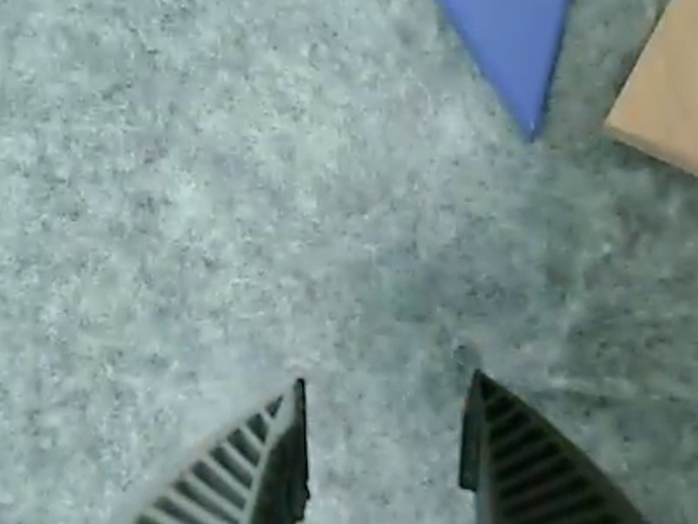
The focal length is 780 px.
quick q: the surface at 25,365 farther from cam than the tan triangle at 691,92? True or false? true
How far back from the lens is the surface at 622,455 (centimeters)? ~14.6 cm
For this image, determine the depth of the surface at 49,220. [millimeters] ~169 mm
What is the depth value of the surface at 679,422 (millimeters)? ~145 mm
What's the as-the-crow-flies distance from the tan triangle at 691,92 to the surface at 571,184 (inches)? ~1.1 in
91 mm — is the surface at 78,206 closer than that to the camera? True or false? false
